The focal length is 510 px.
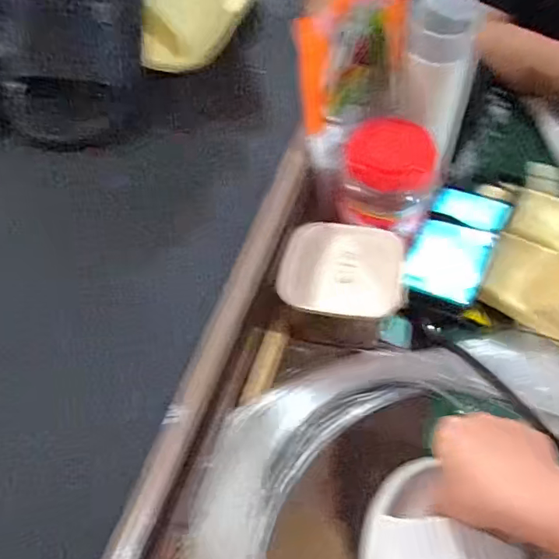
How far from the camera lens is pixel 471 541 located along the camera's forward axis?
1.117 feet

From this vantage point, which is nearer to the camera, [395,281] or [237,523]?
[237,523]

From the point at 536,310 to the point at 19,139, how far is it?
520mm

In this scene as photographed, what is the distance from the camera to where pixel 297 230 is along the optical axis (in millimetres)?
500

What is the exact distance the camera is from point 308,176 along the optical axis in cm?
52.8

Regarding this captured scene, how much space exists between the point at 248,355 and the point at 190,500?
0.133 meters

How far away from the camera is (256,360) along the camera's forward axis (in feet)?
1.557

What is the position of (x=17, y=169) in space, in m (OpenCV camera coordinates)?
(-0.245, -0.103, 0.506)

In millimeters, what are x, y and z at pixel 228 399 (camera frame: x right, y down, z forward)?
(-43, 104, 438)

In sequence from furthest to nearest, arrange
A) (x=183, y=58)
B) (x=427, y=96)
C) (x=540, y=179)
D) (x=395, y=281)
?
(x=540, y=179) > (x=183, y=58) > (x=427, y=96) > (x=395, y=281)

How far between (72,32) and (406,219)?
370 millimetres

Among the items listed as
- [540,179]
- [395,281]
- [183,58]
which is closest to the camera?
[395,281]

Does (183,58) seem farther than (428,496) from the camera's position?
Yes

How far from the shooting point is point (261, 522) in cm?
38.9

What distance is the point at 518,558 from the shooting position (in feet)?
1.076

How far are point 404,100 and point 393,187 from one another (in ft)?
0.318

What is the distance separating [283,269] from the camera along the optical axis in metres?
0.477

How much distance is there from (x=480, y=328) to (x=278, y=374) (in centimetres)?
20.8

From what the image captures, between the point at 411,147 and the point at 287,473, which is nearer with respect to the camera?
the point at 287,473

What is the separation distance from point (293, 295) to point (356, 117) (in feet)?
0.704

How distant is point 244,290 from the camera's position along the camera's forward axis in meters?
0.416

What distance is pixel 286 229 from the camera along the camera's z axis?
0.493m

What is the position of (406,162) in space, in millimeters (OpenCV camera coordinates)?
(122, -112, 490)
